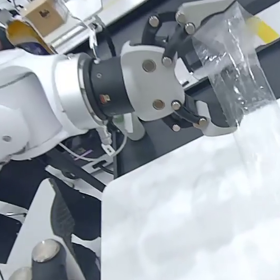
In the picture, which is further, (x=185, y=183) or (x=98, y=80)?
(x=185, y=183)

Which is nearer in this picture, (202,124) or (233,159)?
(202,124)

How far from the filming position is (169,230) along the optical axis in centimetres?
40.1

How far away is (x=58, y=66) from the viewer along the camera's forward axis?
0.262 metres

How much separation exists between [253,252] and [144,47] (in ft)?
0.928

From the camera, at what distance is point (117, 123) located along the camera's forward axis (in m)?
0.797

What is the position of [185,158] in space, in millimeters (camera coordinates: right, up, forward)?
(78, -40, 469)

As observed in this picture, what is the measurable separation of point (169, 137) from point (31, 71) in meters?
0.542

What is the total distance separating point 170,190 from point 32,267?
1.236ft

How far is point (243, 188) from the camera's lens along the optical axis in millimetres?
371

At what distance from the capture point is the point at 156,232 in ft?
1.349

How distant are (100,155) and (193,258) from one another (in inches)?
33.54

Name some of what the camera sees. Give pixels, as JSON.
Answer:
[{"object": "clear plastic bag", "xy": [234, 80]}]

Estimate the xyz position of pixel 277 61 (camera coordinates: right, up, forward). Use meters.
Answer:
(0.413, 0.239, 0.732)

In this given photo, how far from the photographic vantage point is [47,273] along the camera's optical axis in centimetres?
7.6

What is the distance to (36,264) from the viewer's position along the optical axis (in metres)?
0.080

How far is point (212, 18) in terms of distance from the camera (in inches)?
8.64

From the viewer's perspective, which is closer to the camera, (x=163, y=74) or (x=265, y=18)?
(x=163, y=74)
